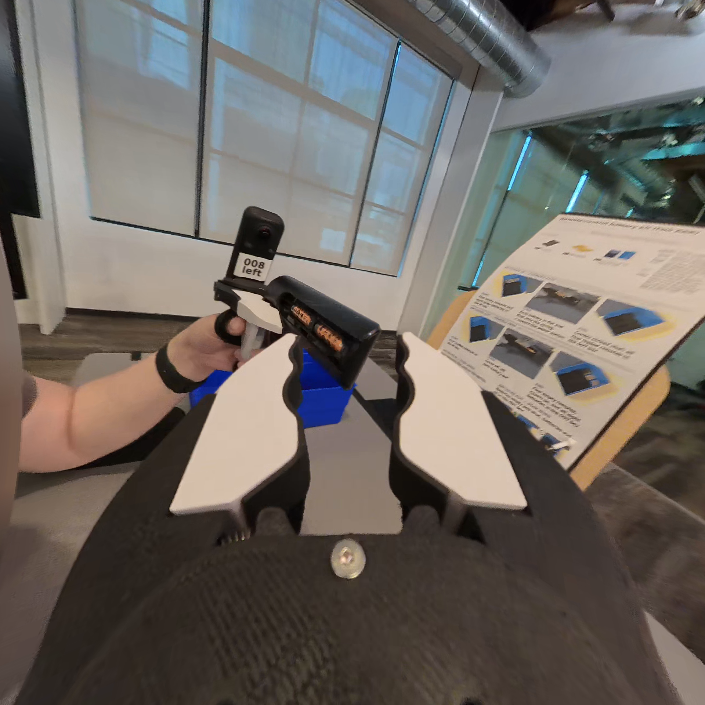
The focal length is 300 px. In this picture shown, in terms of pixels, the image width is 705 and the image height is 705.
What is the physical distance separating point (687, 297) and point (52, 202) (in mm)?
3158

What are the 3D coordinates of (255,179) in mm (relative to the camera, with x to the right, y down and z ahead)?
(-864, -1540, 2632)

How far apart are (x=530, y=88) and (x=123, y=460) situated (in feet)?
12.666

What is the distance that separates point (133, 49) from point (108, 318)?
6.242ft

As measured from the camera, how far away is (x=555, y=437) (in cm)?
39.8

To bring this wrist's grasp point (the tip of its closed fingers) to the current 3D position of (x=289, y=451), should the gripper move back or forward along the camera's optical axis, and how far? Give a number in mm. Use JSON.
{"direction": "back", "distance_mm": 71}

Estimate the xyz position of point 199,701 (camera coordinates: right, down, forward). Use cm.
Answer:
(-1.9, 4.3, 3.7)

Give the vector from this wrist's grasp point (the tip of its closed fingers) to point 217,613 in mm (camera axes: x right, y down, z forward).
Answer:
(-19, 45, -101)

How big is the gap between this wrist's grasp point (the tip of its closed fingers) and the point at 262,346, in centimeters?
18.8

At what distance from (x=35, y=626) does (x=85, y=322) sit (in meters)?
2.753

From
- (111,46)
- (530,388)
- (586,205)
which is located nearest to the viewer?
(530,388)

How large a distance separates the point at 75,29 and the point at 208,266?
1.543 m

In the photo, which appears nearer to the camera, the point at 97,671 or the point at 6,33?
the point at 97,671

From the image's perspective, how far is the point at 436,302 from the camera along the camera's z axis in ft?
12.541

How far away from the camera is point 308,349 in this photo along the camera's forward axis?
8.28 inches

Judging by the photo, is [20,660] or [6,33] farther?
[6,33]

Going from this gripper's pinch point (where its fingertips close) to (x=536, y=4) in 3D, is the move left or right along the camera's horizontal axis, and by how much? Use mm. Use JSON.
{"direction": "right", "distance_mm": 1637}

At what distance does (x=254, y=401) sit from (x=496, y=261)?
5.154 meters

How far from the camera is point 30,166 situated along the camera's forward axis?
3.265ft

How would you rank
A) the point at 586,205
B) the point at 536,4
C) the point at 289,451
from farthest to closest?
the point at 586,205 → the point at 536,4 → the point at 289,451

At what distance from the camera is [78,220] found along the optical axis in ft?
7.106

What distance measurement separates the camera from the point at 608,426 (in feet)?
1.187

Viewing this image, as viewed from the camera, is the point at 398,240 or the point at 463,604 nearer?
the point at 463,604

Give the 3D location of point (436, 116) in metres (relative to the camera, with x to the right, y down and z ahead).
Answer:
(0.880, -2.486, 3.117)

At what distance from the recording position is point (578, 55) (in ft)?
7.794

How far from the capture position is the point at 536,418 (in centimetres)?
42.1

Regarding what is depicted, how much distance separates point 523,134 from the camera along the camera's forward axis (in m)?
3.679
